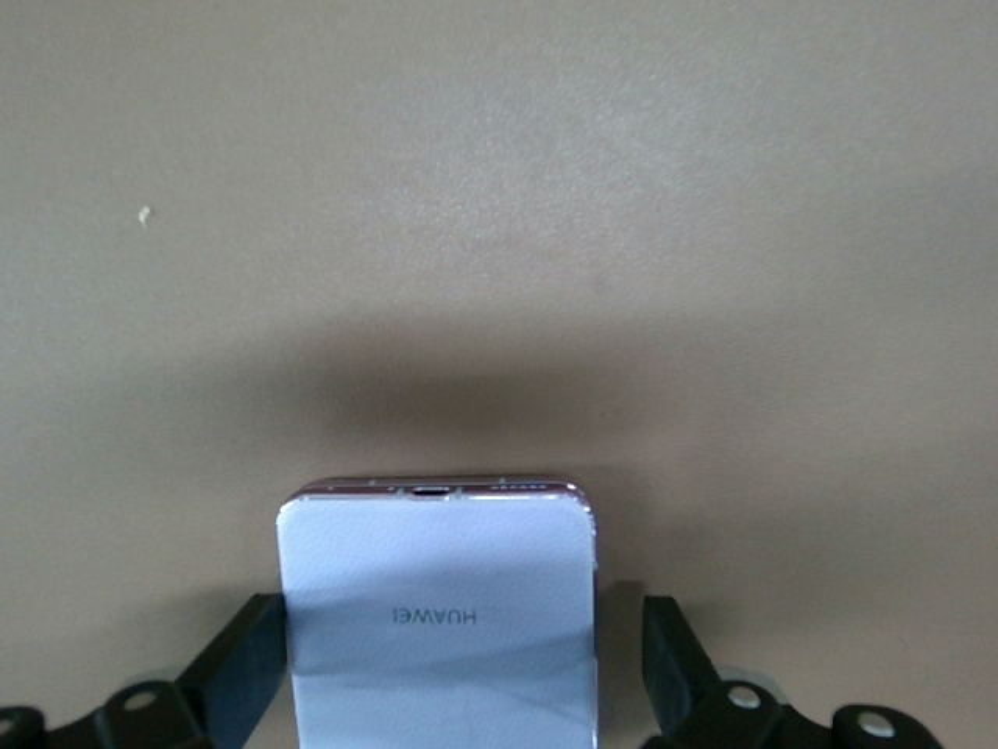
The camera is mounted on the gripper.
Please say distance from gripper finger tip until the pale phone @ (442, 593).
My estimate: 28 millimeters.
